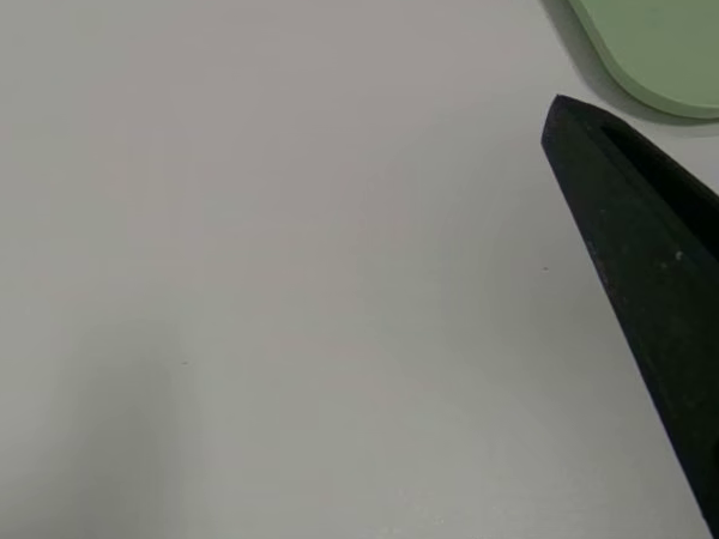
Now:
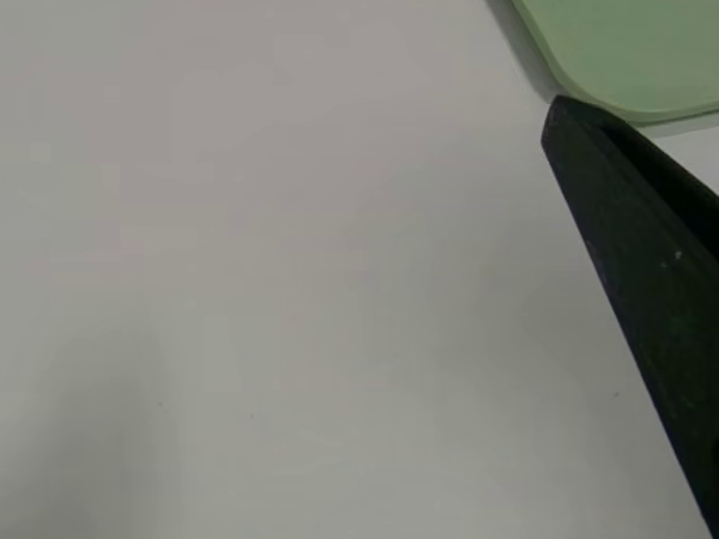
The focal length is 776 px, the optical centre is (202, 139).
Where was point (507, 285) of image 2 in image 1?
[547, 271]
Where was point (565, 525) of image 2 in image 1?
[598, 514]
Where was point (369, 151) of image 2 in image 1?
[412, 131]
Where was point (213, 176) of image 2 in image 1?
[252, 144]
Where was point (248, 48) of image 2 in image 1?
[294, 26]
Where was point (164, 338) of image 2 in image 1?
[192, 296]
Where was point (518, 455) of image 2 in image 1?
[551, 440]
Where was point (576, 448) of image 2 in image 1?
[614, 438]
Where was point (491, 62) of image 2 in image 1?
[541, 55]
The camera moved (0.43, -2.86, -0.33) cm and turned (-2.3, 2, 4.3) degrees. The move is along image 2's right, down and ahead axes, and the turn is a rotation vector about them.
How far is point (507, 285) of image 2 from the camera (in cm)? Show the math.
Same point in image 1: (547, 271)
Lens distortion: small
Without the rotation = (547, 271) rotated by (2.3, -2, -4.3) degrees = (521, 213)
Disparity in y = 213 - 285 = -72 px
Pixels from centre = 213 - 139 = 74 px
Depth = (focal length × move down - pixels from centre × move ahead) / disparity = (776 × (-2.86) - 74 × (-0.33)) / (-72) = (-2219.36 - (-24.42)) / (-72) = -2194.94 / (-72) = 30.5 cm
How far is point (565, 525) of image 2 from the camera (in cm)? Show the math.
Same point in image 1: (598, 514)
Lens distortion: small
Without the rotation = (598, 514) rotated by (2.3, -2, -4.3) degrees = (583, 442)
Disparity in y = 442 - 525 = -83 px
Pixels from centre = 442 - 139 = 303 px
Depth = (focal length × move down - pixels from centre × move ahead) / disparity = (776 × (-2.86) - 303 × (-0.33)) / (-83) = (-2219.36 - (-99.99)) / (-83) = -2119.37 / (-83) = 25.5 cm
